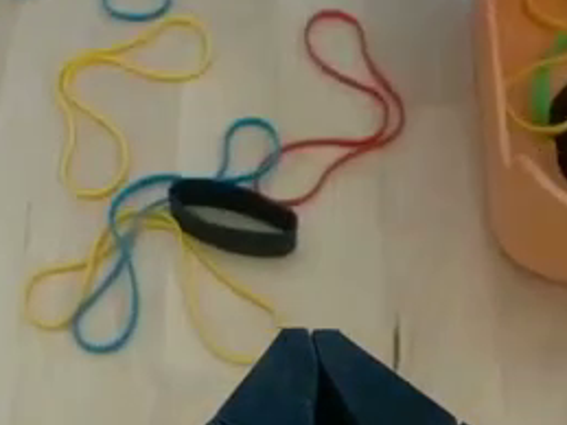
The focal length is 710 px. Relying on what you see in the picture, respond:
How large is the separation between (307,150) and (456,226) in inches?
3.03

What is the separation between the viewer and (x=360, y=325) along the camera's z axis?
0.302 m

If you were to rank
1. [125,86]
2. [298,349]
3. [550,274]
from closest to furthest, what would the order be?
[298,349] < [550,274] < [125,86]

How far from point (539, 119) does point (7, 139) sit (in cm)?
25.6

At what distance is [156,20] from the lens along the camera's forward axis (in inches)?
14.79

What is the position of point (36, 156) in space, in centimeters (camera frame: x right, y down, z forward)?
(-12.0, -2.7, 33.4)

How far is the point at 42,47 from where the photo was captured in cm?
36.5

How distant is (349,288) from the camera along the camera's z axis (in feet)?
1.016

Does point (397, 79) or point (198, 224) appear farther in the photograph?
point (397, 79)

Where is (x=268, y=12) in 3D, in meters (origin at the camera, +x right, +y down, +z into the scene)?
(-0.009, -0.106, 0.381)

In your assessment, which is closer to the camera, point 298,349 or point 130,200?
point 298,349

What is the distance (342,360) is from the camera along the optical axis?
9.3 cm

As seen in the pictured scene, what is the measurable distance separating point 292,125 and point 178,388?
13.8cm

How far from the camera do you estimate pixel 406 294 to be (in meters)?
0.310

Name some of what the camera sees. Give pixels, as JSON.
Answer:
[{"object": "rubber bands", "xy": [97, 58]}]

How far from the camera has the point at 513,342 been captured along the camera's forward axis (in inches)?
11.89

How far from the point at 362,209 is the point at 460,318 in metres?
0.065

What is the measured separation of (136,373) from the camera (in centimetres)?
28.8
